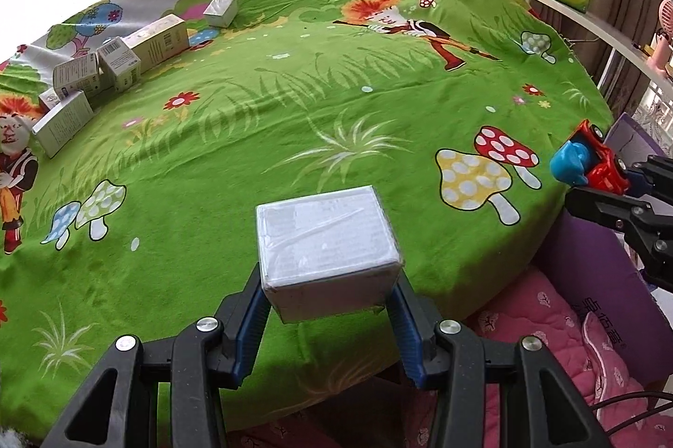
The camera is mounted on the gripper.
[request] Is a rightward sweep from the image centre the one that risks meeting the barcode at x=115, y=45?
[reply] No
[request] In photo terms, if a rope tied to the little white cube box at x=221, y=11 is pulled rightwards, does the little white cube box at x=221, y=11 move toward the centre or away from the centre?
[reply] Toward the centre
